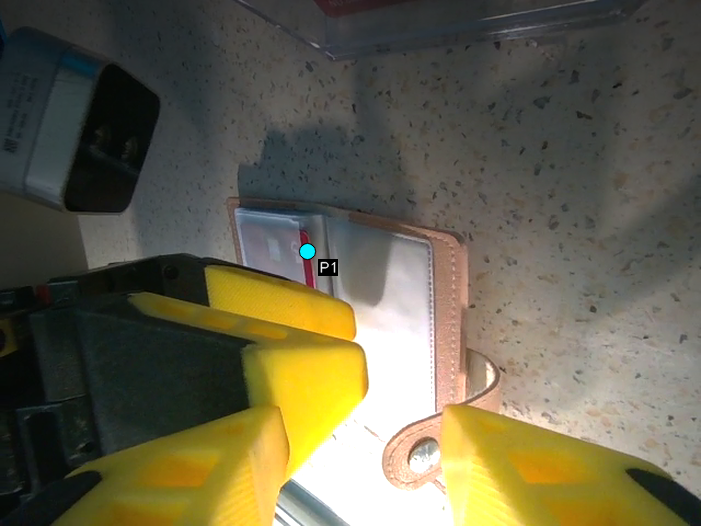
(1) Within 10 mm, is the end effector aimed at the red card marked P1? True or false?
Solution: False
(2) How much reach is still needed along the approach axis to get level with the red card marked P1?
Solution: 104 mm forward.
